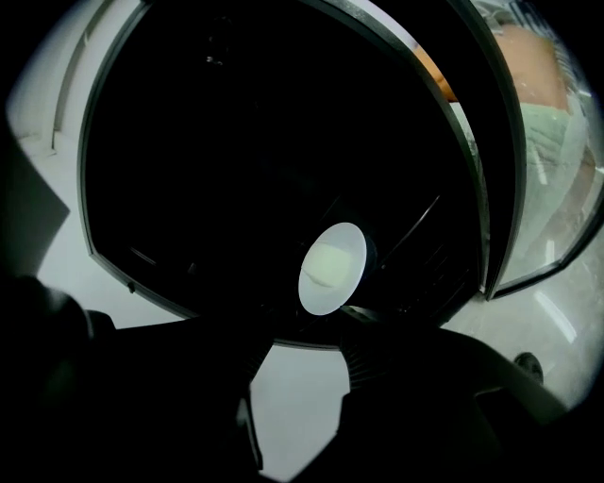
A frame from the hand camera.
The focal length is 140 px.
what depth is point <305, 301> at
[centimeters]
23 cm.

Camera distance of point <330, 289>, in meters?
0.22 m.

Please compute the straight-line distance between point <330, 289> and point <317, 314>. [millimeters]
46 mm.

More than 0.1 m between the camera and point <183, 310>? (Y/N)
Y.

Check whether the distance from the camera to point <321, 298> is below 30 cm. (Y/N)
Y.

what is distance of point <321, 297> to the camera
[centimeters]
22 cm.

